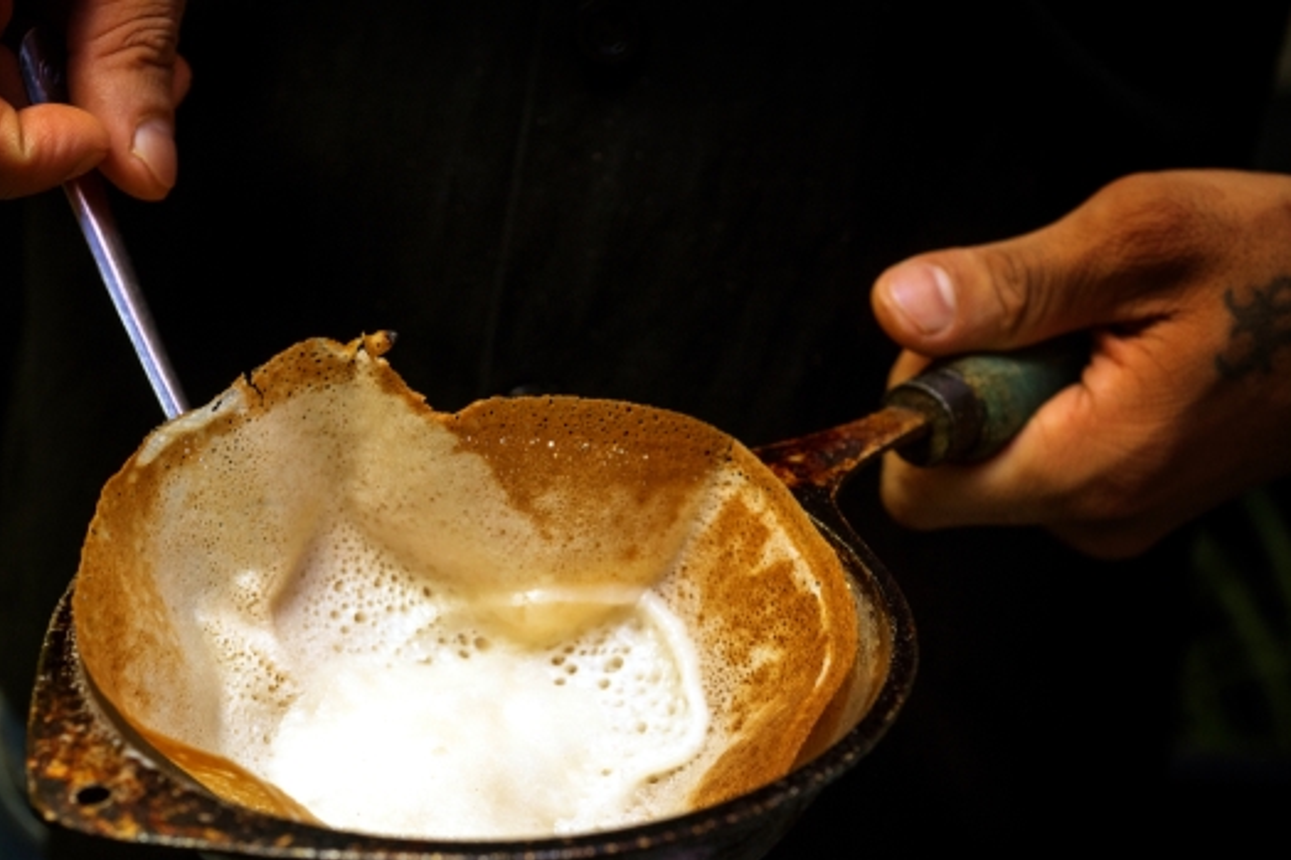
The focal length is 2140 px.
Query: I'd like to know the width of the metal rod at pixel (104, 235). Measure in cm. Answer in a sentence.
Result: For the metal rod at pixel (104, 235), the width is 0.8 cm.
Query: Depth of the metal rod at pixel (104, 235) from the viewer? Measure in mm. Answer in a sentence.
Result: The metal rod at pixel (104, 235) sits 554 mm from the camera.
